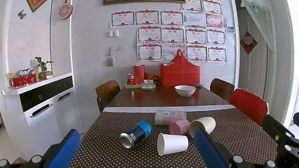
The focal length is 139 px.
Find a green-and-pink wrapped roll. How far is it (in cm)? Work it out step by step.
Pixel: (170, 117)
Edge pixels: (155, 117), (186, 119)
Span in pixels = √((186 − 155)² + (119 − 117)²) = 31 px
Real span ≈ 13.3 cm
Depth = focal length × real span ÷ span in pixels = 139 × 13.3 ÷ 31 = 59.6 cm
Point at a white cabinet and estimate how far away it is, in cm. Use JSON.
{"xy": [45, 101], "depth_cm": 110.0}
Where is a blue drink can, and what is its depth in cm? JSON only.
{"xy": [136, 137], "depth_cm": 44.3}
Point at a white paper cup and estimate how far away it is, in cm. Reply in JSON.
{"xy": [172, 144], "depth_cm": 38.9}
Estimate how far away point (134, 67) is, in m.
1.437
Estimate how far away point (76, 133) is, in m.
0.107
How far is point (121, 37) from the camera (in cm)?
149.7
